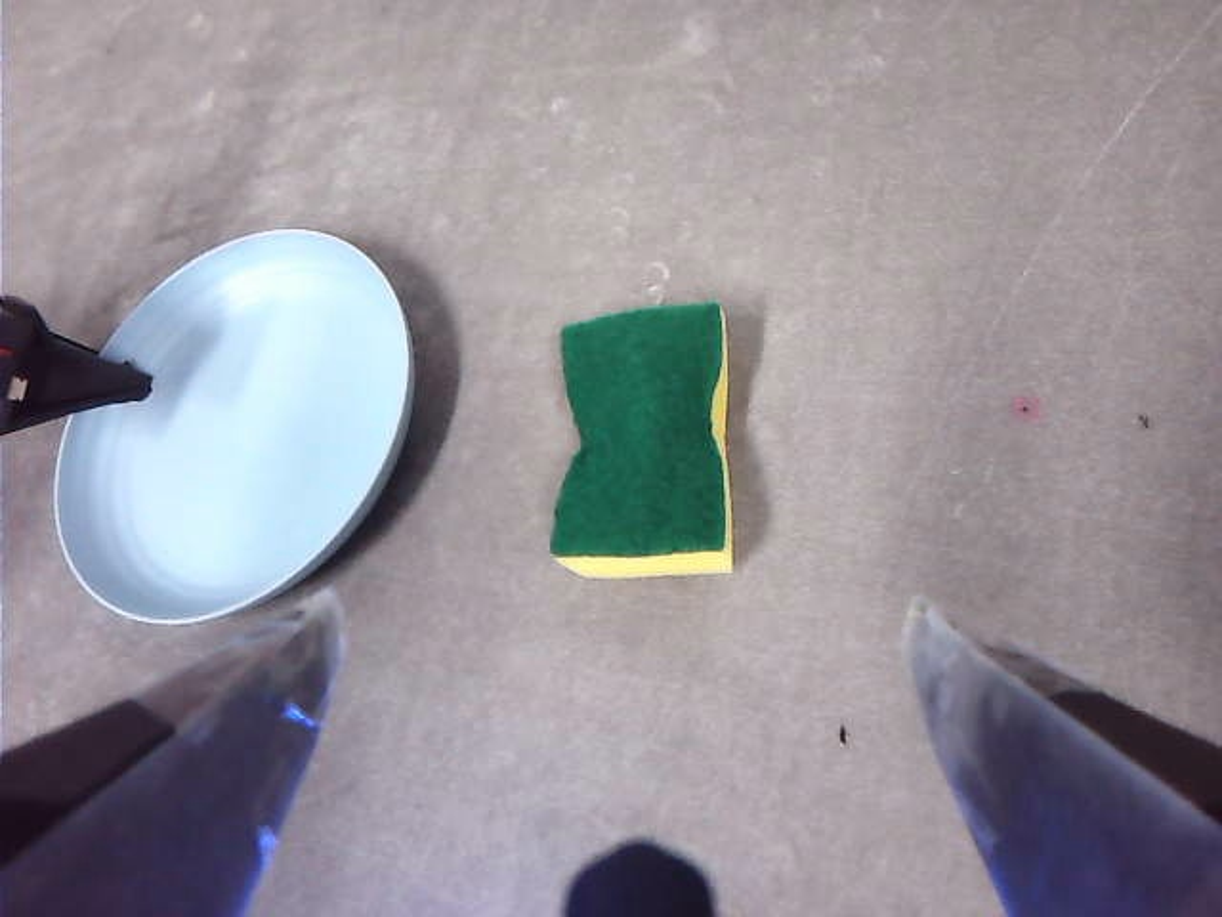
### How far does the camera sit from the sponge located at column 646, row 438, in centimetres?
approx. 31.8 cm

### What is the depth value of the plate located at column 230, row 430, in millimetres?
approx. 429 mm

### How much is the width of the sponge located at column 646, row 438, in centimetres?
approx. 5.8 cm

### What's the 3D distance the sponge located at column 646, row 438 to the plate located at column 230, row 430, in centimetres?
approx. 23.2 cm

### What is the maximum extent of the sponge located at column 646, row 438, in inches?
approx. 4.0 in

